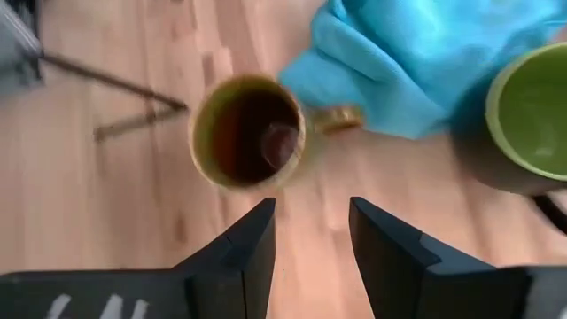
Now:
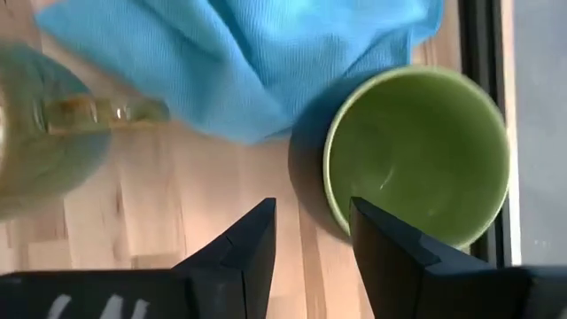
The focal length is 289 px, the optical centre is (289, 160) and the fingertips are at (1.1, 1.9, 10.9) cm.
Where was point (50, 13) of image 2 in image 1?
[280, 76]
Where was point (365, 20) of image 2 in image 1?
[498, 27]
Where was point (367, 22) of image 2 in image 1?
[500, 27]
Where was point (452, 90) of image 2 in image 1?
out of view
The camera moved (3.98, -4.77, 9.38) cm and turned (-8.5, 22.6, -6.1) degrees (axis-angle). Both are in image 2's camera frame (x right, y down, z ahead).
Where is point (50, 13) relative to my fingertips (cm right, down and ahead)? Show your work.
Match in image 1: (280, 76)
Lens distortion: small
Corrected for the turn = (280, 76) rotated by (8.5, -22.6, 6.1) degrees = (167, 9)
Shift in x = 167 - 50 = 117 px
Pixels from centre = 167 - 289 = -122 px
Depth = (focal length * move right - pixels from centre * move ahead) / shift = (289 * 3.98 - (-122) * 9.38) / 117 = (1150.22 - (-1144.36)) / 117 = 2294.58 / 117 = 19.6 cm
Right of the camera ~ -16.4 cm
Down from the camera ~ -10.0 cm
Offset = (right, down, depth) - fingertips = (-16.4, -10.0, 19.6) - (1.1, 1.9, 10.9) = (-17.5, -11.9, 8.7) cm
Would the fingertips close on that exact spot? no
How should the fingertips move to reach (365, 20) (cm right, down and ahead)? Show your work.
Match in image 1: (498, 27)
Lens distortion: small, but the parallax is too slight for a reliable depth
Depth by eye ~ 20.2 cm
Right of the camera = (x - centre x) * depth / focal length = (365 - 289) * 20.2 / 289 = 5.3 cm
Down from the camera = (y - centre y) * depth / focal length = (20 - 160) * 20.2 / 289 = -9.8 cm
Offset = (right, down, depth) - fingertips = (5.3, -9.8, 20.2) - (1.1, 1.9, 10.9) = (4.2, -11.7, 9.3) cm
Would the fingertips close on that exact spot? no
